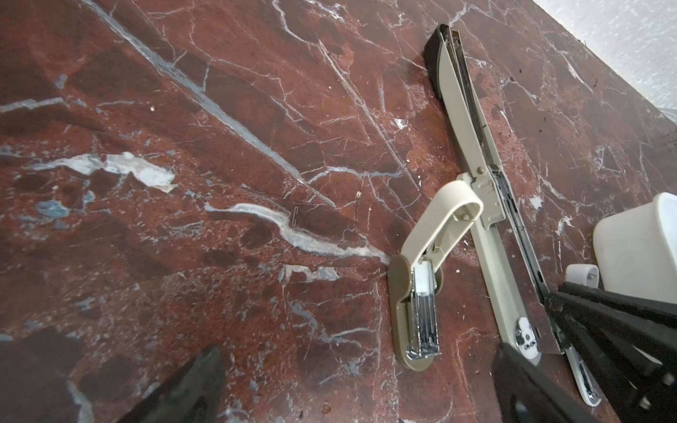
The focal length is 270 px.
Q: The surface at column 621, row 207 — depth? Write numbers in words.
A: Thirty-five centimetres.
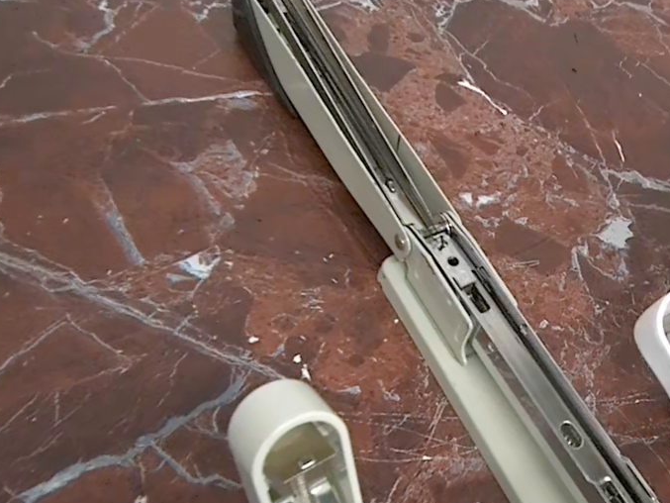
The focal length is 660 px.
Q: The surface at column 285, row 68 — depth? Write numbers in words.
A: Thirty centimetres.
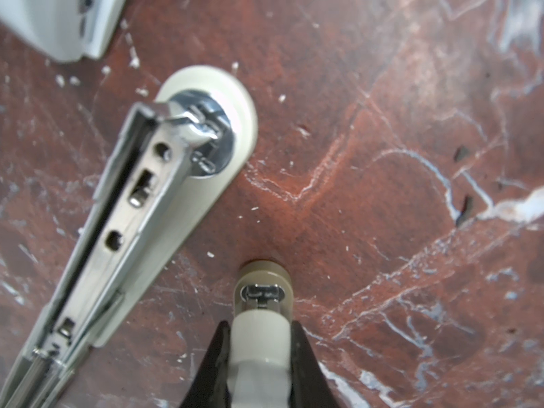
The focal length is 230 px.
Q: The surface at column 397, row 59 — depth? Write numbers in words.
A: Eight centimetres.
